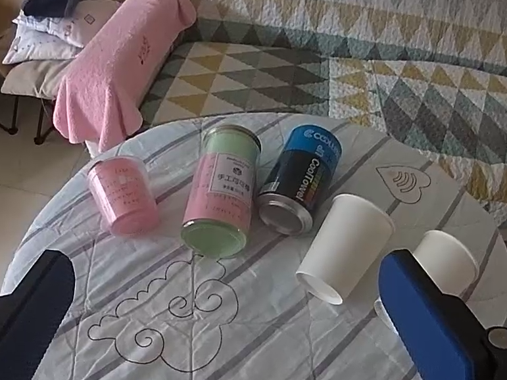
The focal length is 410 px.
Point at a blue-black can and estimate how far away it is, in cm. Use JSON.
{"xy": [299, 187], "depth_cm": 39.9}
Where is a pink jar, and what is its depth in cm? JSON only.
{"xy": [123, 196], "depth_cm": 40.1}
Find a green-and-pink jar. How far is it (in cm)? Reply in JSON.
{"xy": [221, 198], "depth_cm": 38.8}
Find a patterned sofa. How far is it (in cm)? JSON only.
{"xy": [398, 37], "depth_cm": 127.0}
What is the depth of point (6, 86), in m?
1.300
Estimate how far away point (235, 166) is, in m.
0.419
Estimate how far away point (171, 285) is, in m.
0.385
